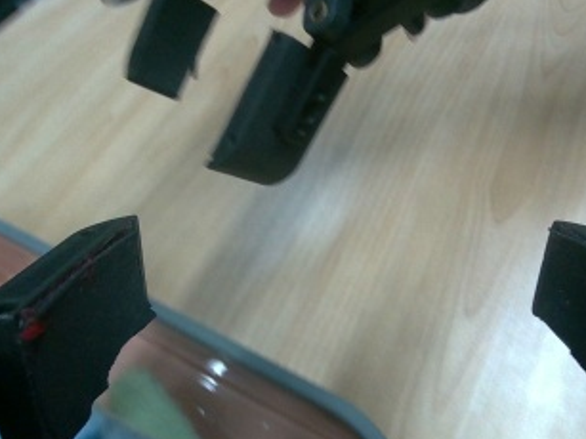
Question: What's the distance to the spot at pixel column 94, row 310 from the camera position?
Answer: roughly 7.0 centimeters

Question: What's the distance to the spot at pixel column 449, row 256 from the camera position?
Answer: roughly 22.1 centimeters

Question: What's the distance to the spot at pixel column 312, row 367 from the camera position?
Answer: roughly 20.2 centimeters

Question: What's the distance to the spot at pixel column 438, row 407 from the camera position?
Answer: roughly 18.4 centimeters

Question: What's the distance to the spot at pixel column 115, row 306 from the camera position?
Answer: roughly 7.7 centimeters

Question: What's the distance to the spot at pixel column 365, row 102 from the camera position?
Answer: roughly 28.9 centimeters

